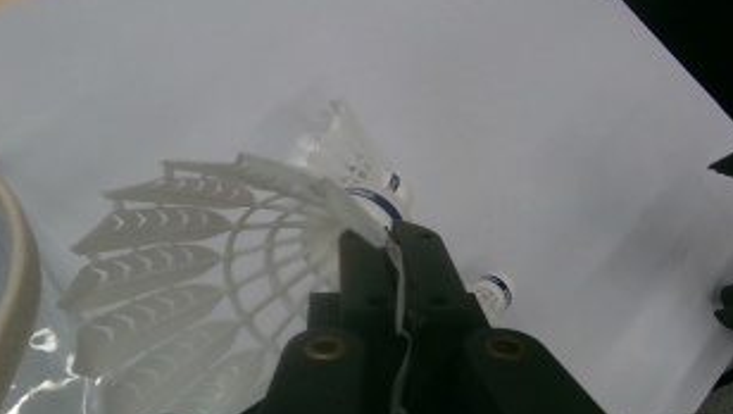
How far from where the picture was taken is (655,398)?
368 mm

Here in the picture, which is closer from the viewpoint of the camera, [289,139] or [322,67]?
[289,139]

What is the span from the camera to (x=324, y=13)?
15.45 inches

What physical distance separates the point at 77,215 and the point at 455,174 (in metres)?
0.25

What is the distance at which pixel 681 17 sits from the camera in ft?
1.75

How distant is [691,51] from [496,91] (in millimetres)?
245

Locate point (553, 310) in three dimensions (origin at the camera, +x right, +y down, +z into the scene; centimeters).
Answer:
(13.1, 7.3, 36.7)

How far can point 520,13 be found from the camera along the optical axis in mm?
453

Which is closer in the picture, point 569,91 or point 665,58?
point 569,91

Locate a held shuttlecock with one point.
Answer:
[224, 260]

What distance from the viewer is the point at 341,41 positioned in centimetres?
38.8

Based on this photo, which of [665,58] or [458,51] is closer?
[458,51]

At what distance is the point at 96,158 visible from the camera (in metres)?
0.30

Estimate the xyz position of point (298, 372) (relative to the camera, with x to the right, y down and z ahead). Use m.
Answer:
(-0.009, 0.022, 0.066)

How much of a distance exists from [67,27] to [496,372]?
36.0cm

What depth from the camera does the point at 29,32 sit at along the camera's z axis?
0.32 metres

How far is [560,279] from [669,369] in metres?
0.10

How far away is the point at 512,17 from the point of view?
45.0 cm
